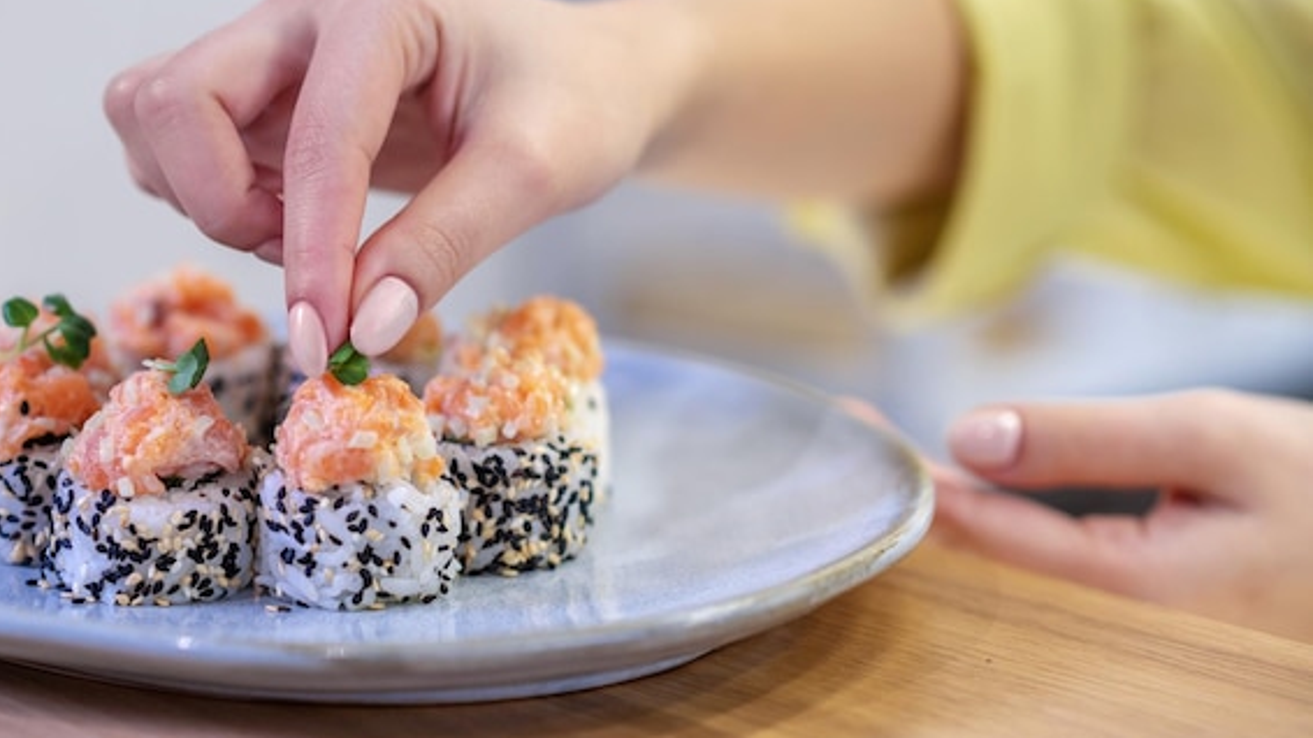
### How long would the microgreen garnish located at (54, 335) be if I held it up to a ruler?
Somewhere around 2.0 centimetres.

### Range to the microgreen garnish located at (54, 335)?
52.2 centimetres or so.

